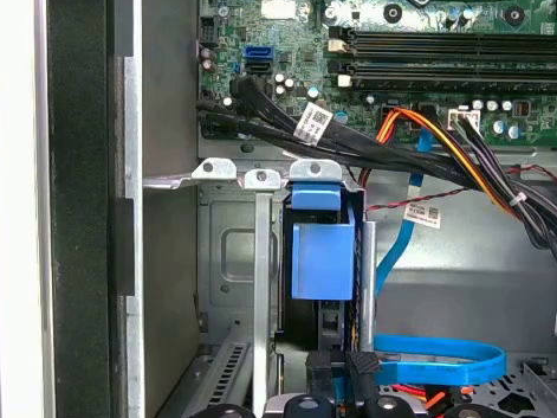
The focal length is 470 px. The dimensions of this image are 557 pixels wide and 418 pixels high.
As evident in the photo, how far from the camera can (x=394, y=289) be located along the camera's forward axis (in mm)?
322

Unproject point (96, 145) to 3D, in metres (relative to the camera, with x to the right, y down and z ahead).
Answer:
(-0.056, -0.020, 0.148)

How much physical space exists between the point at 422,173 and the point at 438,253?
3.58 inches

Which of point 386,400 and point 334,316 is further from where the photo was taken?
point 334,316

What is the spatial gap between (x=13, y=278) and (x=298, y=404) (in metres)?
0.300

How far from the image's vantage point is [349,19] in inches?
11.29

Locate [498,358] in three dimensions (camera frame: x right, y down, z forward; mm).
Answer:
(82, 56, 171)

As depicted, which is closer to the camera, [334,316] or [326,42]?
[334,316]

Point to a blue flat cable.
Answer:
(440, 372)

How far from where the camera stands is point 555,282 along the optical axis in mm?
309

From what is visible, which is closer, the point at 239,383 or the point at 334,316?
the point at 334,316

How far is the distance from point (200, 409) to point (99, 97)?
16.6 cm

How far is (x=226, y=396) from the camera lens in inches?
10.03

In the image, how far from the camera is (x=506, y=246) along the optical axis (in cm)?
31.1

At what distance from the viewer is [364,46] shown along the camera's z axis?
281mm

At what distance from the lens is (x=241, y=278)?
327 millimetres

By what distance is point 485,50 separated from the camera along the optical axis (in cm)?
27.4

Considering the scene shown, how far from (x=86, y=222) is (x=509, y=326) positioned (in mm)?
285
